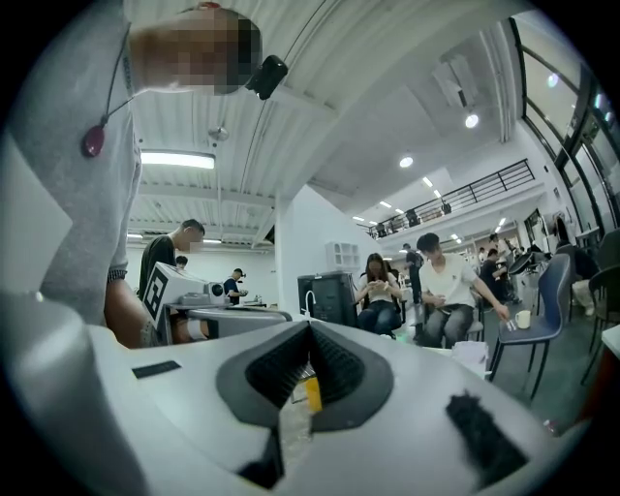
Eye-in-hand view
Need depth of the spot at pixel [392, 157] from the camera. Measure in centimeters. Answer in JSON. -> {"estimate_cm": 508.6}
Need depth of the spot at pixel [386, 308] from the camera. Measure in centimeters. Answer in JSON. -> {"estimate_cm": 142.2}
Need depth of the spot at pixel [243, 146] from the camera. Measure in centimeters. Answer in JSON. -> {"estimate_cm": 153.0}
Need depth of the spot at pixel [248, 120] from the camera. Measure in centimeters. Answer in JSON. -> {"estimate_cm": 120.4}
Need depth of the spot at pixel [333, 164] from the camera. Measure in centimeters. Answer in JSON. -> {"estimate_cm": 567.8}
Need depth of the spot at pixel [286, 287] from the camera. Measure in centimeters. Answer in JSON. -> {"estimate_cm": 209.1}
